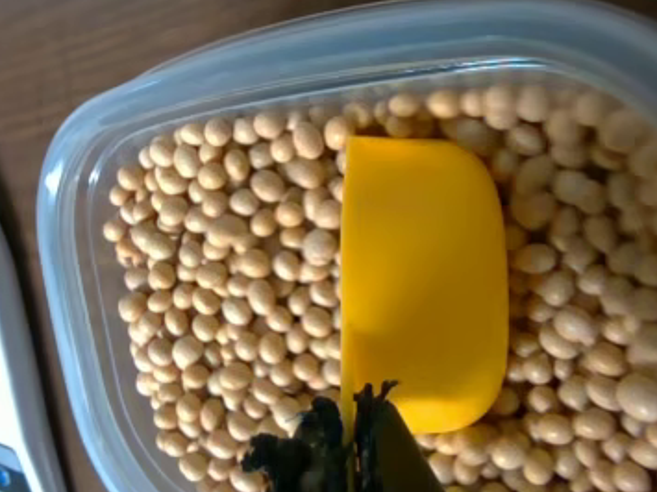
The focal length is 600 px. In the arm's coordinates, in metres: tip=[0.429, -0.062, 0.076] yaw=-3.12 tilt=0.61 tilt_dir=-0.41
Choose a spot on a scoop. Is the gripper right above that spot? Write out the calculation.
Scoop: at (422, 252)
Spot straight below the gripper: (395, 406)
Error right in the picture ≈ 0.002 m
Error up in the picture ≈ 0.029 m
Picture right, in the arm's axes = (cos(yaw), sin(yaw)) = (cos(-3.12), sin(-3.12)) = (-1.000, -0.022)
Picture up, in the arm's axes = (-sin(yaw), cos(yaw)) = (0.022, -1.000)
Move = error right * picture right + error up * picture up = 0.002 * (-1.000, -0.022) + 0.029 * (0.022, -1.000) = (-0.001, -0.029) m
New position = tip + move = (0.429, -0.062) + (-0.001, -0.029) = (0.428, -0.091) m
Length of the move = sqrt((-0.001)^2 + (-0.029)^2) = 0.029 m
Lined up (within 0.02 m)? 0.029 >= 0.02, so no
